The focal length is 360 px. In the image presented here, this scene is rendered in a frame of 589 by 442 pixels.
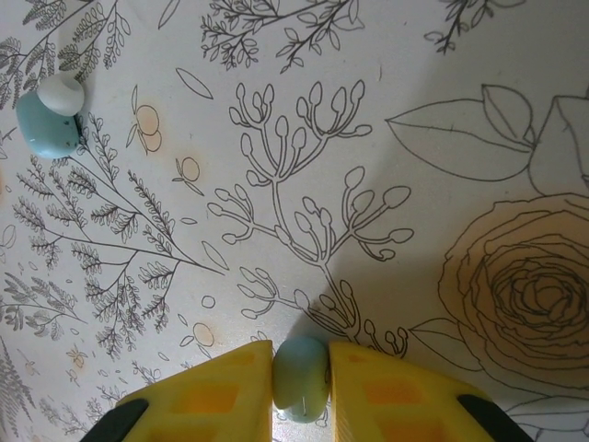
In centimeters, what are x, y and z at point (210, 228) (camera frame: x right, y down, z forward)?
(-2.5, 0.2, 10.4)

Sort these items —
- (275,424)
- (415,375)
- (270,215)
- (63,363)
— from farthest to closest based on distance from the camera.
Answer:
(63,363) → (275,424) → (270,215) → (415,375)

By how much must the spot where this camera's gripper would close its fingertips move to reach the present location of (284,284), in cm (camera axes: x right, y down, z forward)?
(-0.4, -1.9, 0.2)

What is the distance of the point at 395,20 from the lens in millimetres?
66

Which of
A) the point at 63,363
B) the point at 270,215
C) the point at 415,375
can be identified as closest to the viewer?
the point at 415,375

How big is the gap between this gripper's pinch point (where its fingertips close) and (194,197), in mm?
53

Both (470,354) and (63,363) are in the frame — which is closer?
(470,354)

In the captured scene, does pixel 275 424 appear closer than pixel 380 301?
No

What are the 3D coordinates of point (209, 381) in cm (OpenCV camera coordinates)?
(-1.7, 3.2, 7.1)

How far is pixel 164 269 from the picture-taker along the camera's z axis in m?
0.119

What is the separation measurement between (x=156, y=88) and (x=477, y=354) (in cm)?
10.4

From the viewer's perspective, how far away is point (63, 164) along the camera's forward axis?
13.3cm

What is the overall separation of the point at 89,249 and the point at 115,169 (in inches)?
1.60

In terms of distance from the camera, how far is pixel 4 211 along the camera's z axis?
0.168 m

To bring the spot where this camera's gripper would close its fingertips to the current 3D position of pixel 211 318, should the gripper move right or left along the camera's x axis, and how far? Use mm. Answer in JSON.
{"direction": "left", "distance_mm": 29}

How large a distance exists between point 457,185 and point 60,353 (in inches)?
7.91

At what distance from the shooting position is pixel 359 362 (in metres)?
0.077

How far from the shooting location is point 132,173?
114mm

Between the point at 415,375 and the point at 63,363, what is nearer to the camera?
the point at 415,375

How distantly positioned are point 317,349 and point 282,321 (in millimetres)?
14

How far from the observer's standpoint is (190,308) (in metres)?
0.118

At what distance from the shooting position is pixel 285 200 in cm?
8.8

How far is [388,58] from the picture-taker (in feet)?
0.224

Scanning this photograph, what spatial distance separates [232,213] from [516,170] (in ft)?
0.219

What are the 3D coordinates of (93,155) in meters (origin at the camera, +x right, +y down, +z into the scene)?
(-0.070, -0.022, 0.122)

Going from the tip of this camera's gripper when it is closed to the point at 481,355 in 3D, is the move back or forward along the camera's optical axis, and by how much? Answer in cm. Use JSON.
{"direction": "back", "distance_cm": 1.9}

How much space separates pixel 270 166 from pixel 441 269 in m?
0.045
